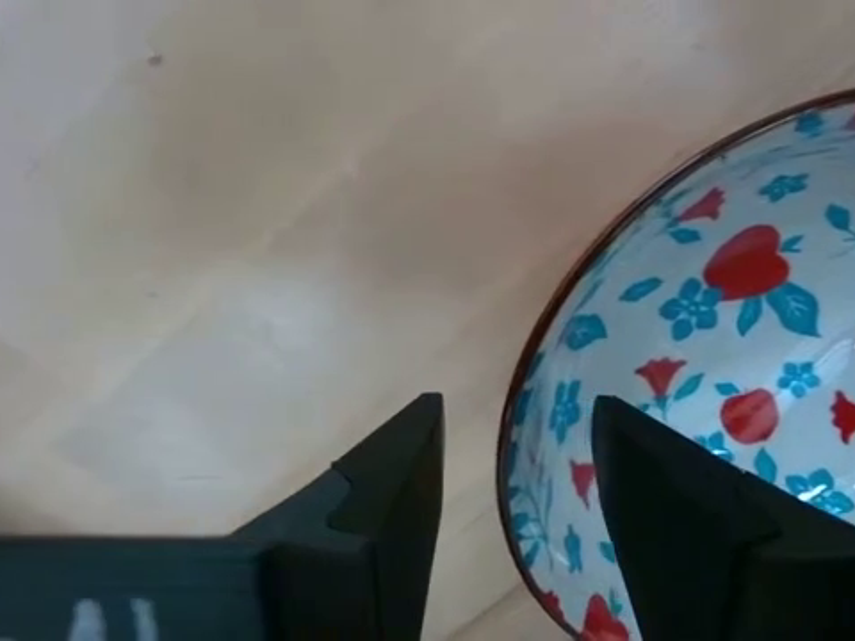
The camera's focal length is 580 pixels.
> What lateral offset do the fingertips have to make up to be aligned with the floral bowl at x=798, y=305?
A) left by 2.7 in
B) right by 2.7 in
B
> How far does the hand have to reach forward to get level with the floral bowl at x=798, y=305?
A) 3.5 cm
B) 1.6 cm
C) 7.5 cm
A
